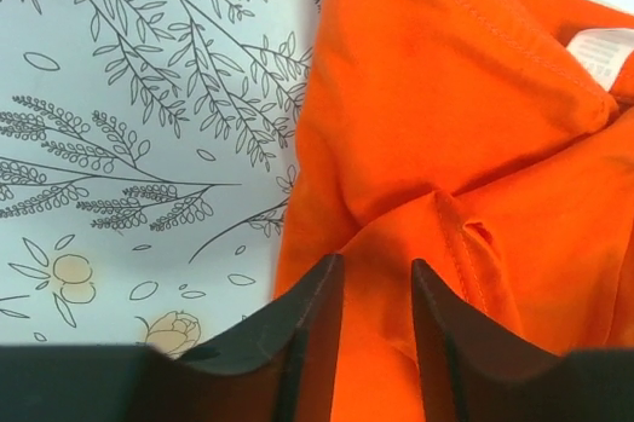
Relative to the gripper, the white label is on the right.
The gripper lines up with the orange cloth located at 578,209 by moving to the right.
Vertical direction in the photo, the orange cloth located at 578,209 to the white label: up.
